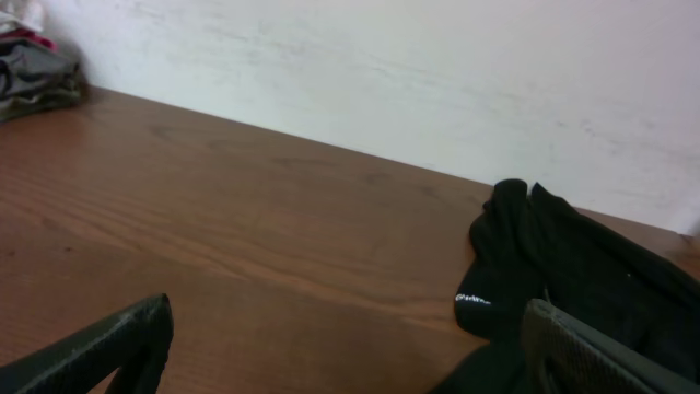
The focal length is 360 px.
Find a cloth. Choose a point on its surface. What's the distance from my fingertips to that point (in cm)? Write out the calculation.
Where the fingertips would meet: pixel (345, 325), depth ≈ 9.5 cm
Cloth: pixel (39, 88), depth ≈ 48.8 cm
Ahead = object depth − fingertip depth = 48.8 − 9.5 = 39.3 cm
Right of the fingertips ≈ -42.6 cm
Down from the fingertips ≈ -18.4 cm
Distance = √(ahead² + right² + down²) = √(39.3² + (-42.6)² + (-18.4)²) = 60.8 cm
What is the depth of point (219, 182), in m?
0.45
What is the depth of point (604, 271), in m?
0.44
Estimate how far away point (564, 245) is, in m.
0.47
